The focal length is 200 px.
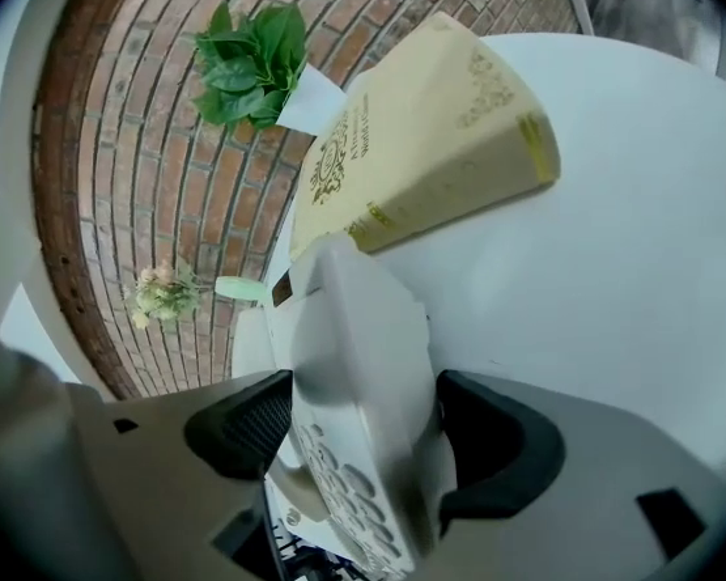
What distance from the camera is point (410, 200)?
0.092 meters

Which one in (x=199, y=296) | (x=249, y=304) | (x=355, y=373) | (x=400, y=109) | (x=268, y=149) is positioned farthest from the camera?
(x=249, y=304)

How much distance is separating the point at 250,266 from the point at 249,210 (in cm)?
16.2

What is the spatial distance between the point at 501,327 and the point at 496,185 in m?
0.068

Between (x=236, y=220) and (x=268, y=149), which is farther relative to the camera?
(x=236, y=220)

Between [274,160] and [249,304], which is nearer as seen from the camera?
[274,160]

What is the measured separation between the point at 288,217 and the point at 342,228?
1.189 ft

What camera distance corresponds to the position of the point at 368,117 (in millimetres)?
114

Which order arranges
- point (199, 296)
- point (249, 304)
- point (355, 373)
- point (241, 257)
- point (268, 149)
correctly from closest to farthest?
point (355, 373) < point (268, 149) < point (199, 296) < point (241, 257) < point (249, 304)

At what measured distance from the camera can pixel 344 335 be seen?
6.4cm

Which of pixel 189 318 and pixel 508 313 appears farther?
pixel 189 318

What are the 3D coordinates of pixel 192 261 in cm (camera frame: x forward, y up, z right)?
(41.8, 6.9, -44.1)

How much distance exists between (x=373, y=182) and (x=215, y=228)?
47.1cm

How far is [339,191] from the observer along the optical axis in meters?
0.131

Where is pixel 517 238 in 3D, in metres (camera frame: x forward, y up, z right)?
(0.080, 0.024, 0.076)

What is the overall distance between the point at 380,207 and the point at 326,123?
10.82 inches

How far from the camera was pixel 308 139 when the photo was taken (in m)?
0.349

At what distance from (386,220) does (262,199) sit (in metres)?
0.418

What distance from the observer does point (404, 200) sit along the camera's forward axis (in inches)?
3.63

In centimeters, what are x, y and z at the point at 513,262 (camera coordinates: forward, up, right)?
(8.1, 1.3, 7.3)

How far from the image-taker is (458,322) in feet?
0.334

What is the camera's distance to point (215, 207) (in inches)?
14.32

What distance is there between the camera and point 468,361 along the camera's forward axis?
9.4cm
